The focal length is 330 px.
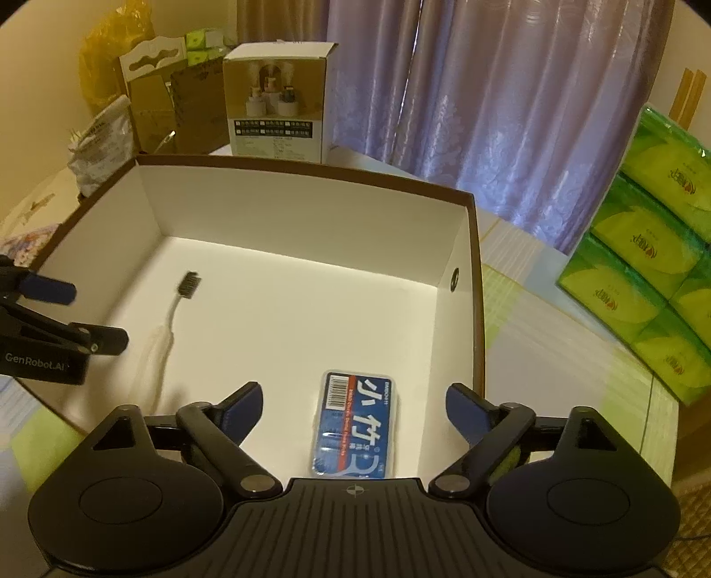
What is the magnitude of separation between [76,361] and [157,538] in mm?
140

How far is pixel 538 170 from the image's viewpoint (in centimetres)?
101.5

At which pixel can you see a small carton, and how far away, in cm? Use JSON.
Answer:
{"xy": [278, 105], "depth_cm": 35.6}

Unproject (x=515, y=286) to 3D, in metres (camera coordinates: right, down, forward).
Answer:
(0.186, -0.025, 0.353)

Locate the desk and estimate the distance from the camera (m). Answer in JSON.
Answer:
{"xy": [556, 347], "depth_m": 0.305}

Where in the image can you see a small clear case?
(353,429)

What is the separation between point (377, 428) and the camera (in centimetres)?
21.8

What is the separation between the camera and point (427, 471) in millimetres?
207

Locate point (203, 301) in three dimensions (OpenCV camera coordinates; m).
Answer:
(-0.149, -0.006, 0.306)

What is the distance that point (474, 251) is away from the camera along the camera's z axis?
21.5cm

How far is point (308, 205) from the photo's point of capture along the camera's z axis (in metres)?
0.288

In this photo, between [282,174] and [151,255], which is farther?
[151,255]

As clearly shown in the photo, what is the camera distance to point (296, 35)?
1125mm

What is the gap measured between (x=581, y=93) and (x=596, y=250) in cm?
89.4

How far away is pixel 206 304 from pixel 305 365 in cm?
11.9

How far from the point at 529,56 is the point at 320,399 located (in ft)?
3.993

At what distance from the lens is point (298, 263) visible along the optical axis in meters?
0.342

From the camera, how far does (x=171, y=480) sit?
0.052 m

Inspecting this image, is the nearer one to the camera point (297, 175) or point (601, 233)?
point (297, 175)

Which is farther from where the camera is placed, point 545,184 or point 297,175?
point 545,184
